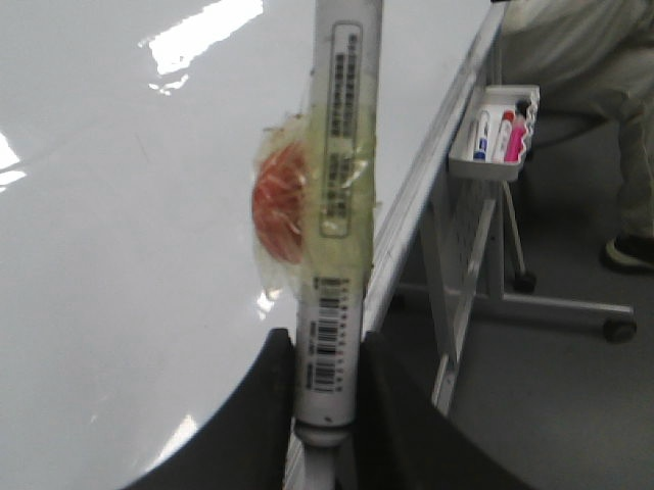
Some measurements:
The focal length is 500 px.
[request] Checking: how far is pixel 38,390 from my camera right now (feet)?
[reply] 0.6
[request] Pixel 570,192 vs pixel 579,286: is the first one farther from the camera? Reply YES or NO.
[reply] YES
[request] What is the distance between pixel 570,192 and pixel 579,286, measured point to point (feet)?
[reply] 1.5
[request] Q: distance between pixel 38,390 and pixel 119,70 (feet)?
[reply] 0.5
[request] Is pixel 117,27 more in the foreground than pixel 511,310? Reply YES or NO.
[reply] YES
